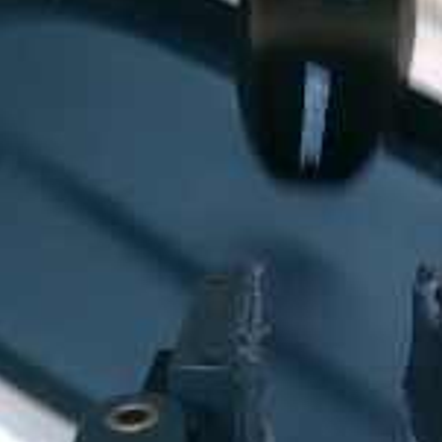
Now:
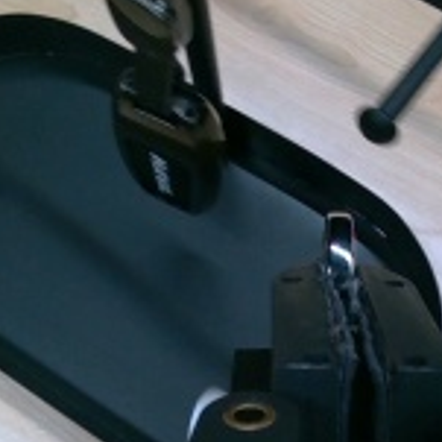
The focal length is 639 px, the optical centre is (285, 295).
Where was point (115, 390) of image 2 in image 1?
hidden
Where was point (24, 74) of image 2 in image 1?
[26, 18]
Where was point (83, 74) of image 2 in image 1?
[101, 16]
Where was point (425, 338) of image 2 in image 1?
on the gripper
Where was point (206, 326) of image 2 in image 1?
[286, 320]
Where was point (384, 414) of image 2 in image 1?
on the gripper
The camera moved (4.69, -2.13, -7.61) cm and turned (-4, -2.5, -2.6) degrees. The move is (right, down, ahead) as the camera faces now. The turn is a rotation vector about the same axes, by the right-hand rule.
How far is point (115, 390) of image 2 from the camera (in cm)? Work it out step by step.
Same point in image 1: hidden, so can't triangulate
Estimated depth ~ 29.0 cm
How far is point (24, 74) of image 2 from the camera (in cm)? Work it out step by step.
Same point in image 1: (26, 18)
Lens distortion: small
Without the rotation = (26, 18) rotated by (4, 2.5, 2.6) degrees = (64, -43)
Shift in y = -43 - 74 = -117 px
Pixels from centre = -43 - 295 = -338 px
Depth = (focal length * move down - pixels from centre * move ahead) / shift = (639 * (-2.13) - (-338) * (-7.61)) / (-117) = (-1361.07 - 2572.18) / (-117) = -3933.25 / (-117) = 33.6 cm
